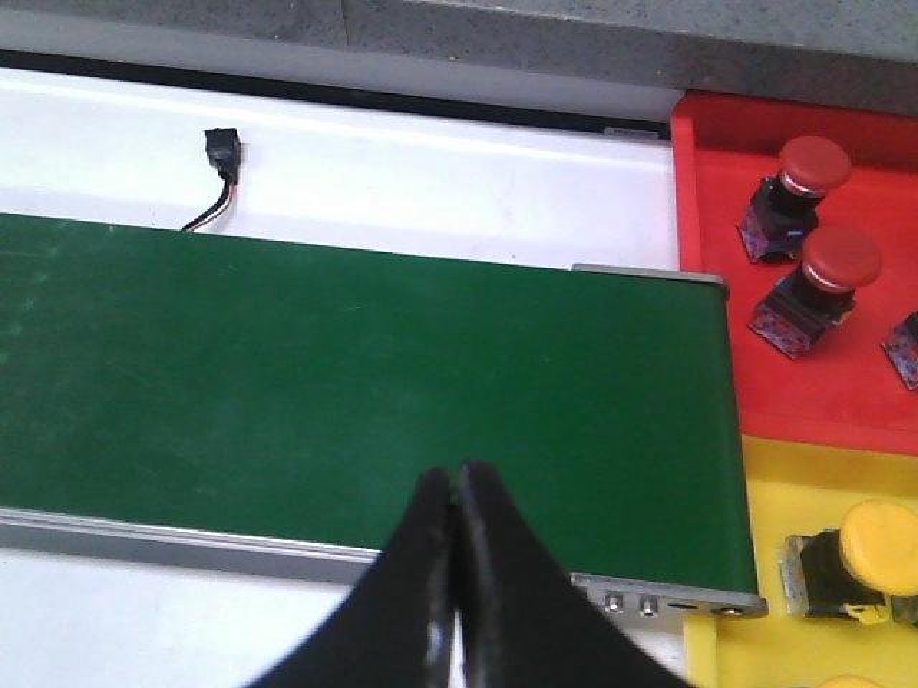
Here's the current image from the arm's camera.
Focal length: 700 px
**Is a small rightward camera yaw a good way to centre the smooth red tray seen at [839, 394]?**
yes

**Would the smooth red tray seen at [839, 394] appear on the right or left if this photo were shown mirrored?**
left

